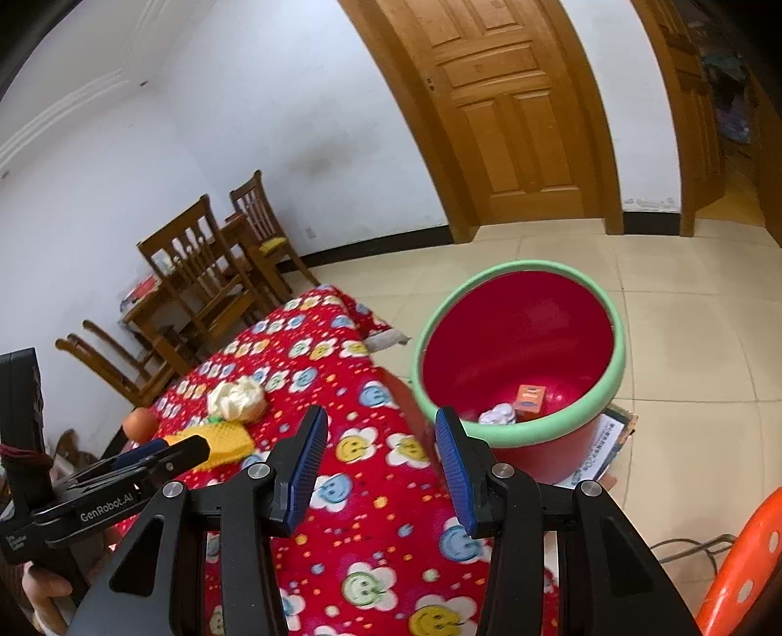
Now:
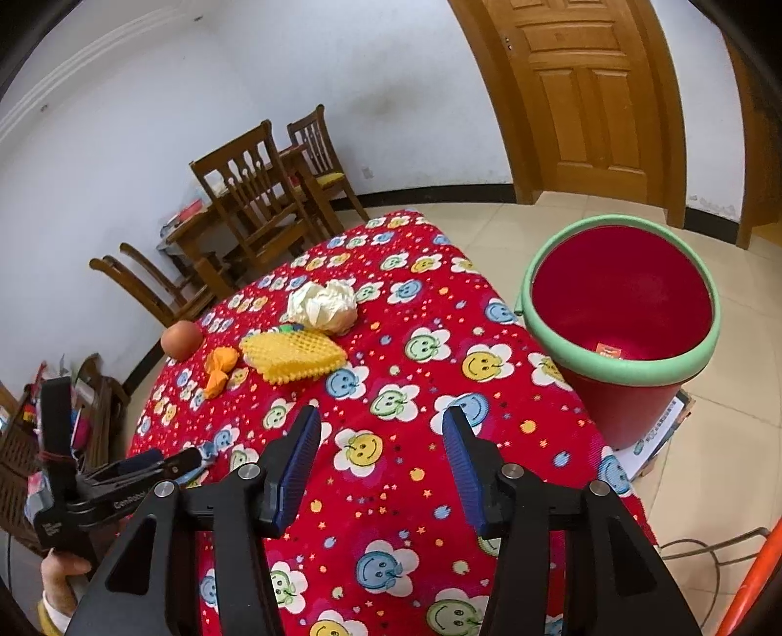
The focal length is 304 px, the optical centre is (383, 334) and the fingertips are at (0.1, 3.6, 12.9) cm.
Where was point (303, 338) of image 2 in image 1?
[224, 429]
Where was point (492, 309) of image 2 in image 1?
[366, 393]
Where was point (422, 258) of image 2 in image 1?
[320, 344]
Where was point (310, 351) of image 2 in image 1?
[227, 441]
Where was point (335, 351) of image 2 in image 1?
[245, 441]
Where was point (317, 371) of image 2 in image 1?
[233, 458]
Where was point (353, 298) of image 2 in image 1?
[258, 392]
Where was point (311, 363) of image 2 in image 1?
[227, 453]
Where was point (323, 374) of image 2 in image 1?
[240, 459]
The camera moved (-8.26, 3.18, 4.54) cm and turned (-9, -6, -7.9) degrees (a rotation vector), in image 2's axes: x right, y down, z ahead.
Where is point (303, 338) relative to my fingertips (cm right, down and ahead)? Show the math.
In image 1: (224, 429)
Lens distortion: too large to triangulate
Depth ≈ 28.4 cm
Right of the camera ≈ -7.7 cm
Down from the camera ≈ 0.4 cm
Offset = (right, down, depth) - fingertips = (-7.7, 0.4, 28.4) - (0.1, 3.6, 12.9) = (-7.8, -3.2, 15.5) cm
Between the fingers? no
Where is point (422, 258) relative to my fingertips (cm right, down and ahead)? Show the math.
In image 1: (320, 344)
Lens distortion: small
Without the rotation = (320, 344) rotated by (9, 6, 7.9) degrees = (355, 290)
Shift in x = 355 - 422 = -67 px
Pixels from centre = 355 - 383 = -28 px
Depth = (focal length × move right - pixels from centre × move ahead) / shift = (304 × (-8.26) - (-28) × 4.54) / (-67) = (-2511.04 - (-127.12)) / (-67) = -2383.92 / (-67) = 35.6 cm
Right of the camera ≈ 4.6 cm
Down from the camera ≈ -9.2 cm
Offset = (right, down, depth) - fingertips = (4.6, -9.2, 35.6) - (0.1, 3.6, 12.9) = (4.5, -12.8, 22.7) cm
Between the fingers? no
